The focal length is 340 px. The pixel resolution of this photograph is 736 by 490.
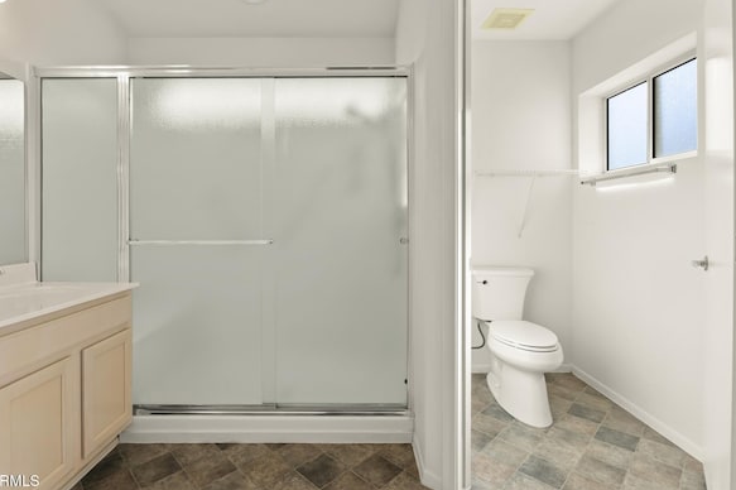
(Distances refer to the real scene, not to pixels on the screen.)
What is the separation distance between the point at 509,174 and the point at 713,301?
61.4 inches

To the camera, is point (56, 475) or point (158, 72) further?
point (158, 72)

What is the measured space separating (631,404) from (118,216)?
126 inches

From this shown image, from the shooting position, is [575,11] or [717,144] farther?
[575,11]

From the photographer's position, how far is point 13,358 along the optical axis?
1.12m

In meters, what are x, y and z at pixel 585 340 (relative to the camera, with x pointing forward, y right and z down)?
(2.53, 1.56, 0.68)

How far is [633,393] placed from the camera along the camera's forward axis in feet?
7.05

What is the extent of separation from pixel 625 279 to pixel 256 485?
2379 millimetres

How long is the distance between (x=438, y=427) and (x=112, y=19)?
314cm

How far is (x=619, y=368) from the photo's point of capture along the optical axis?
88.6 inches

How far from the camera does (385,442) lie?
1.84m

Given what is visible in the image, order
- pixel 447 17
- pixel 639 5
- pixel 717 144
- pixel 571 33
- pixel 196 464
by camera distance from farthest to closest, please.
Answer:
1. pixel 571 33
2. pixel 639 5
3. pixel 196 464
4. pixel 447 17
5. pixel 717 144

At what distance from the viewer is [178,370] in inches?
73.4

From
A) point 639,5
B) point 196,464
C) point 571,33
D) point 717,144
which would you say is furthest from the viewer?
point 571,33

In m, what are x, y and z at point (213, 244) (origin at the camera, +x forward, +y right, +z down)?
(1.84, -0.86, -0.01)

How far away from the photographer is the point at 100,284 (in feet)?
5.64

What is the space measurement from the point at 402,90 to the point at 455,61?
1.65 feet

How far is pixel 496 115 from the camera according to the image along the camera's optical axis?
259 cm

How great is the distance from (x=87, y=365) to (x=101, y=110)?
4.35 feet

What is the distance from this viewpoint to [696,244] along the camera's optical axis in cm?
178

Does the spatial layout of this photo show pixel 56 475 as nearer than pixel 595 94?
Yes

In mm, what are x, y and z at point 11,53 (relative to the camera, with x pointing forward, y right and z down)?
(1583, -1782, -958)

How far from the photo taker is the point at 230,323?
1.87m
